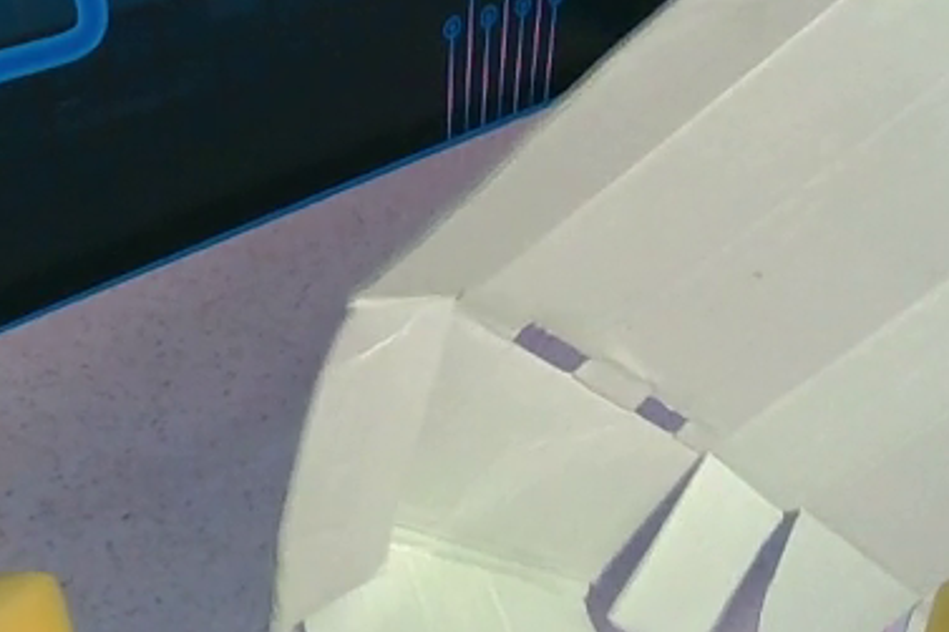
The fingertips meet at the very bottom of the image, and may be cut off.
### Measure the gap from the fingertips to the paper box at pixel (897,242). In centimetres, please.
13.2

